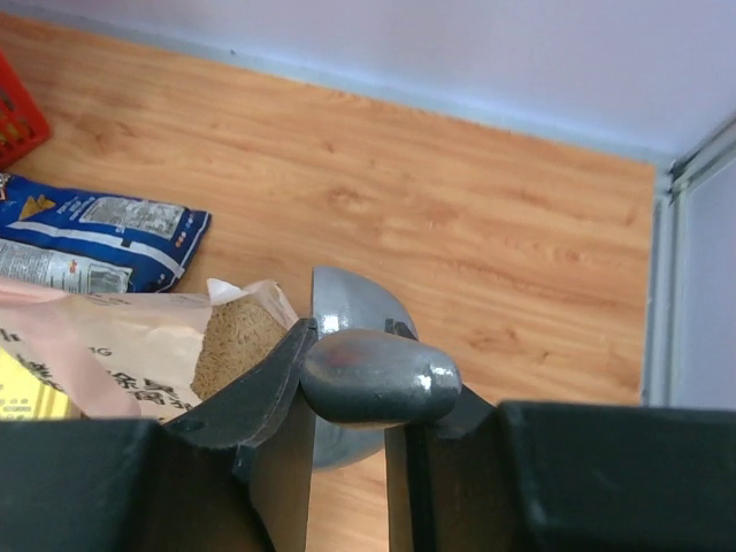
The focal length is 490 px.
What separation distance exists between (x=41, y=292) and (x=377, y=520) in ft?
1.198

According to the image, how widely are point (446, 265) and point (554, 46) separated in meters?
0.268

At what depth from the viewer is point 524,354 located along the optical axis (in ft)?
1.752

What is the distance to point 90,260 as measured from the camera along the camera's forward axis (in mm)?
480

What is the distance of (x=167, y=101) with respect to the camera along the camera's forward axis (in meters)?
0.625

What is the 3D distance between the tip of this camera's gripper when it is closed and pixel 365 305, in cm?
2.3

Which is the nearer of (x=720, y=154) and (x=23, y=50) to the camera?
(x=720, y=154)

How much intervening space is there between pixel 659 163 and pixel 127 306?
0.658 m

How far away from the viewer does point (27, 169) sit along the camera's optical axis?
57.9 cm

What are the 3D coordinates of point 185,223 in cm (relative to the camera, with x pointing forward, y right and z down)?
(53.6, -20.1, -5.8)

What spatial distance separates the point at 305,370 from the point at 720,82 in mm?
634

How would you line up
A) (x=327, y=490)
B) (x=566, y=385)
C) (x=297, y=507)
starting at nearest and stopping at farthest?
(x=297, y=507), (x=327, y=490), (x=566, y=385)

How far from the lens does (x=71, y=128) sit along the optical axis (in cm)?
60.3

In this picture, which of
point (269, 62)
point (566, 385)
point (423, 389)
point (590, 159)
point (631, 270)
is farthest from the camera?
point (269, 62)

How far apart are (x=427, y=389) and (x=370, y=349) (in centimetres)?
1.4

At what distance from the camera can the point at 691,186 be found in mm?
642

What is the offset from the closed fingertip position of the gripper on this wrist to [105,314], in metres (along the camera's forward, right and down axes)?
(0.094, -0.121, 0.002)

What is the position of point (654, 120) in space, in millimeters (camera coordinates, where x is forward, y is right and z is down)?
(606, 347, -189)

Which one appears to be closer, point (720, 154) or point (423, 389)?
point (423, 389)

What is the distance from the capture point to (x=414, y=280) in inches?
21.94

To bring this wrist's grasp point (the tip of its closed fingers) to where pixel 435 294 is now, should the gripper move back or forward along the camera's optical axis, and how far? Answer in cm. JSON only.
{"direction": "forward", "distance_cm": 40.3}

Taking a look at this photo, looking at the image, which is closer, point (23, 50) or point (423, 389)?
point (423, 389)

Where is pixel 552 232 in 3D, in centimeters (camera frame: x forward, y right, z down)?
(58.7, 21.6, -5.1)

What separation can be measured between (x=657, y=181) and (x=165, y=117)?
2.053ft

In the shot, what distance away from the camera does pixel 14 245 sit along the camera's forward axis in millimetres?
470

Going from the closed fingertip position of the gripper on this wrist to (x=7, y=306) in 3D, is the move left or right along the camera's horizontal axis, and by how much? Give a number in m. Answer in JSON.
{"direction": "left", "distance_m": 0.167}

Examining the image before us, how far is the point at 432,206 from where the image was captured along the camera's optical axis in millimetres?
591
